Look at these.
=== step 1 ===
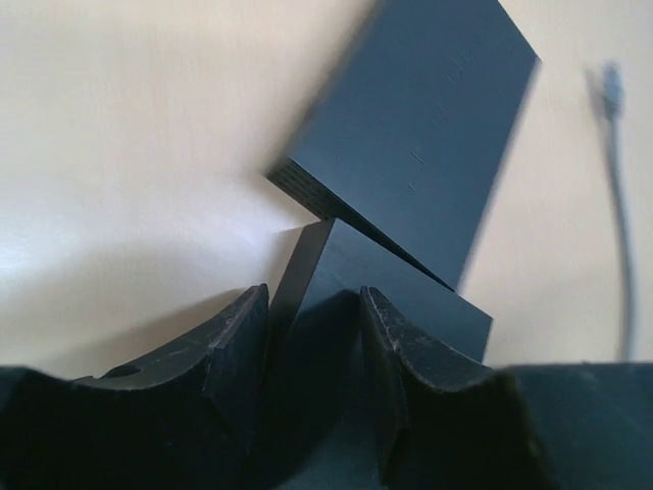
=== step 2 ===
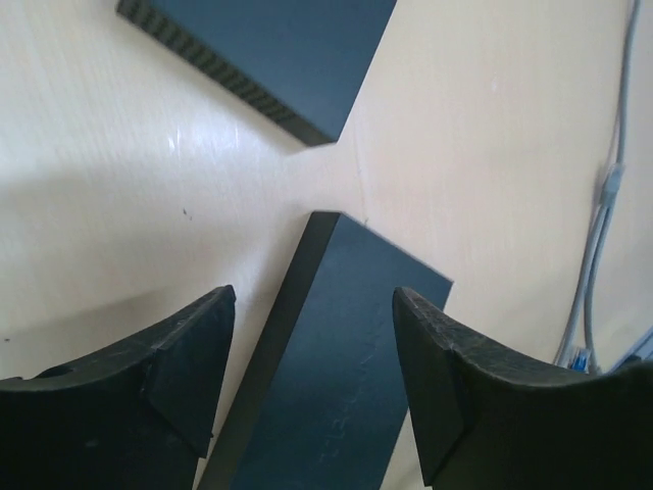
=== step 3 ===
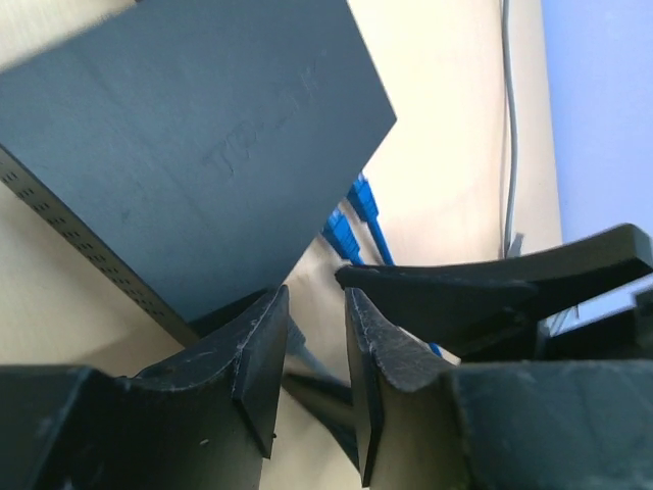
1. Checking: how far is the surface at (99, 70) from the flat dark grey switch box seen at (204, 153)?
Approximately 3.4 cm.
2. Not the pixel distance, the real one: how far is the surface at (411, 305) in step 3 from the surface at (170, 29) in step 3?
Somewhere around 14.2 cm.
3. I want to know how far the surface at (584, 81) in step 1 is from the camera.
Roughly 30.8 cm from the viewpoint.
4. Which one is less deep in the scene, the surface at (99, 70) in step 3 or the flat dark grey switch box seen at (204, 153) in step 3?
The closer one is the surface at (99, 70) in step 3.
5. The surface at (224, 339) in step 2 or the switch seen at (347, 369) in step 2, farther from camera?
The switch seen at (347, 369) in step 2 is farther.
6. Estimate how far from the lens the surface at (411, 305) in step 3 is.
Maybe 18.5 cm.
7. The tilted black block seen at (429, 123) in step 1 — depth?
Roughly 17.5 cm.
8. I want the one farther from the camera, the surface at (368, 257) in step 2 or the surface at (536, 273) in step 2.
It's the surface at (536, 273) in step 2.
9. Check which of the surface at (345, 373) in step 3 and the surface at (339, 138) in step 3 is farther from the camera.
The farther one is the surface at (345, 373) in step 3.
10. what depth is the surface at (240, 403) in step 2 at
That's 18.6 cm.
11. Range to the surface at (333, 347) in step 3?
The surface at (333, 347) in step 3 sits about 21.0 cm away.
